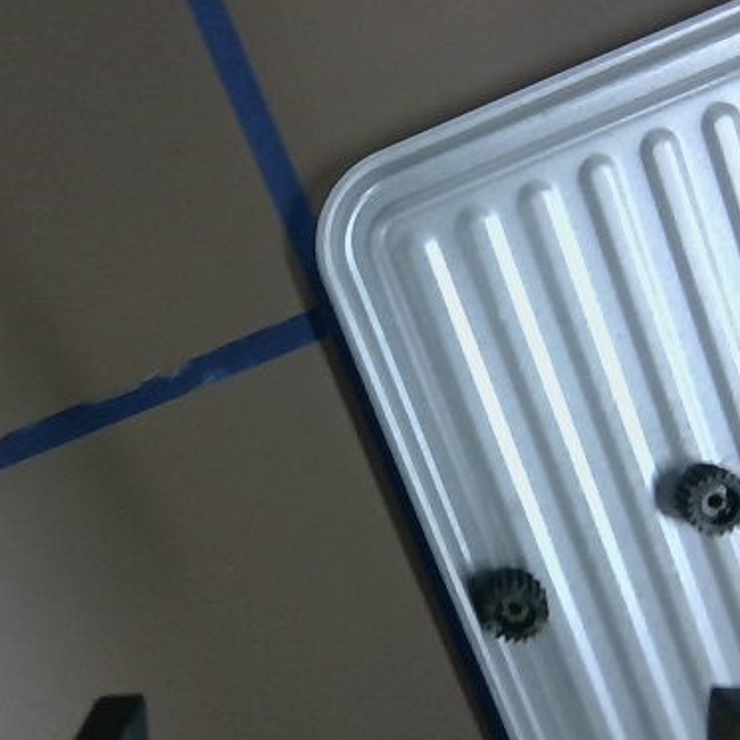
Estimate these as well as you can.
- Does the silver tray seen at (699, 248) have to be shifted right or left in the frame to come in line with the gripper?
- Left.
- quick one: in the image, would the silver tray seen at (699, 248) go down or up to get to the small black gear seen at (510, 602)?
- Down.
- Would 8 cm of travel straight ahead put the fingertips short of the small black gear? (Y/N)
- Y.
- The small black gear right of jaws? (Y/N)
- Y.
